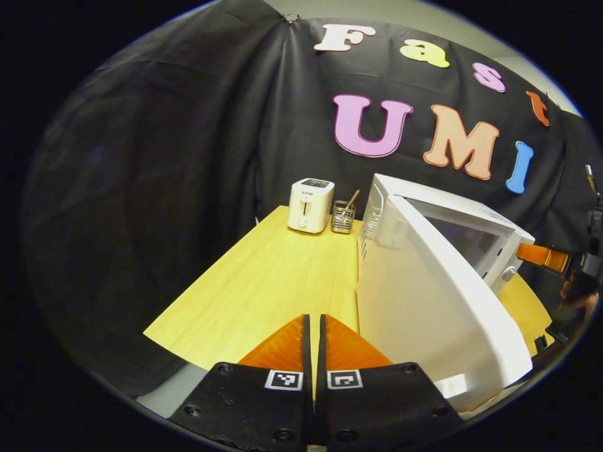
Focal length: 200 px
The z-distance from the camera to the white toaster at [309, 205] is 24.1 inches.
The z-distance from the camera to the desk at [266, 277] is 16.4 inches.
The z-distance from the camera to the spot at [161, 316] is 10.1 inches.
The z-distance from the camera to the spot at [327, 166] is 32.6 inches.
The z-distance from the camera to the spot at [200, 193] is 22.9 inches.
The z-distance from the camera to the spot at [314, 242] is 23.3 inches.
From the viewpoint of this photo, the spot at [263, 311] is 12.9 inches away.
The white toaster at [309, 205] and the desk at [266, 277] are 11.6 inches apart.
